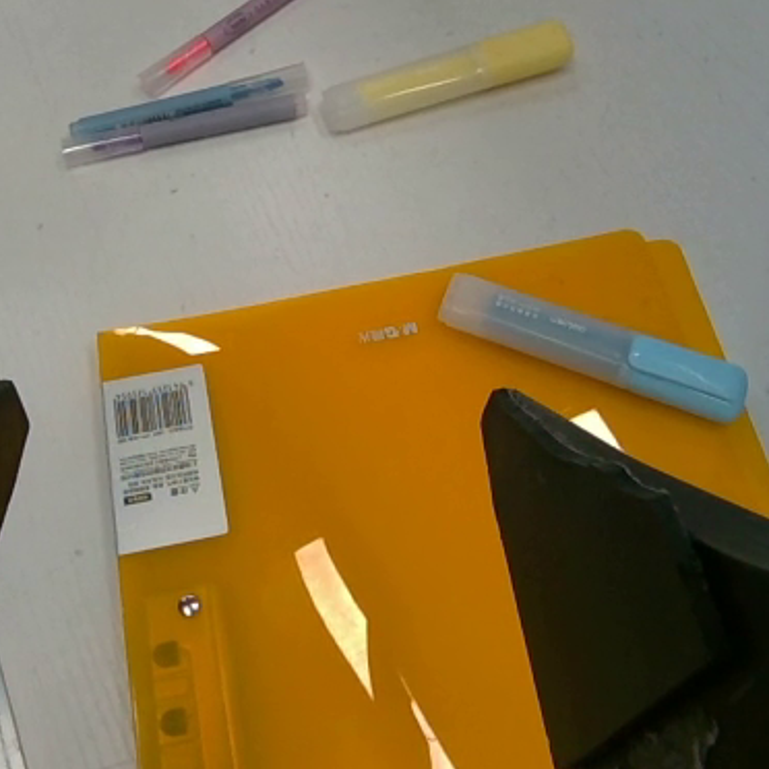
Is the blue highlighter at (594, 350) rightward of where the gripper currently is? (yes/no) Yes
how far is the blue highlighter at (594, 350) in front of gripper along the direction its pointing The blue highlighter at (594, 350): 10.5cm.
